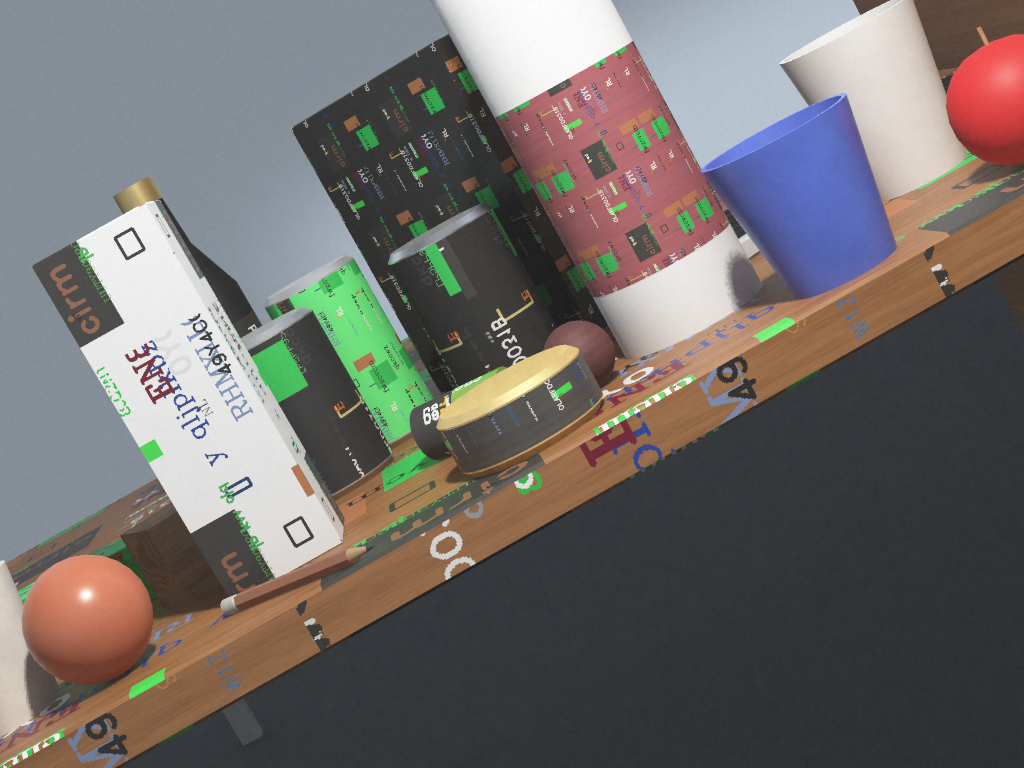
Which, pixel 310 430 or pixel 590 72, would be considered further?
pixel 310 430

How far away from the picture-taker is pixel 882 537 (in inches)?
133.60

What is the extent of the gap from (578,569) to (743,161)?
3377 mm

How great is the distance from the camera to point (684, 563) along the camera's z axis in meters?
3.880

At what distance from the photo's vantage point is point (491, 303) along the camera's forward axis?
3.780 ft

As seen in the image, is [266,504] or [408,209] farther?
[408,209]

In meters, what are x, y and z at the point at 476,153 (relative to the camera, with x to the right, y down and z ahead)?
(-0.023, -0.147, 1.202)

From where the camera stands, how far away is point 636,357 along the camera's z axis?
105.6cm

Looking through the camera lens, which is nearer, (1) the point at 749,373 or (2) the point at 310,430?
(1) the point at 749,373

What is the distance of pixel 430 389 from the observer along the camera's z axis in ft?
4.519

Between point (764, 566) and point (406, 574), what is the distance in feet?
8.956

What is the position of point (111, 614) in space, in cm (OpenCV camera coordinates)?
(-20.2, 11.6, 94.8)

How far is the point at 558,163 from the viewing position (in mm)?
1023

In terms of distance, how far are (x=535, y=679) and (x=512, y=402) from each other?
279.3cm

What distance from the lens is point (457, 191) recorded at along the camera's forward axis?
122.9cm

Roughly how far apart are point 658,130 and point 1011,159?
0.187 meters

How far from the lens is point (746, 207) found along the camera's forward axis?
0.946m
